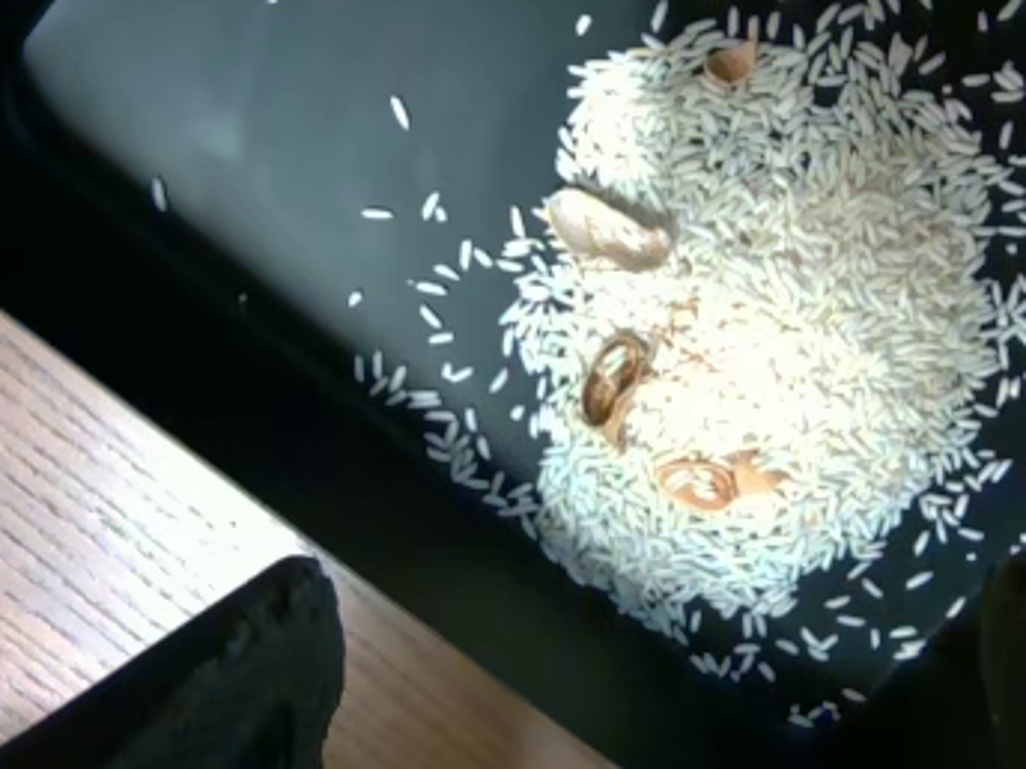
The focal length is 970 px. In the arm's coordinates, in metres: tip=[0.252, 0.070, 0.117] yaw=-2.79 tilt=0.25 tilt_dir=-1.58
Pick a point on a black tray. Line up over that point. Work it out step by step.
Black tray: pixel (1, 126)
Spot straight below the gripper: (602, 294)
Gap right in the picture ≈ -0.124 m
Gap up in the picture ≈ 0.037 m
Picture right, in the arm's axes = (cos(yaw), sin(yaw)) = (cos(-2.79), sin(-2.79)) = (-0.939, -0.344)
Picture up, in the arm's axes = (-sin(yaw), cos(yaw)) = (0.344, -0.939)
Move = gap right × picture right + gap up × picture up = -0.124 × (-0.939, -0.344) + 0.037 × (0.344, -0.939) = (0.129, 0.008) m
Goal = tip + move = (0.252, 0.070) + (0.129, 0.008) = (0.381, 0.078) m
Distance to move = √(0.129² + 0.008²) = 0.129 m
Lined up before the move (within 0.02 m)? 0.129 ≥ 0.02, so no
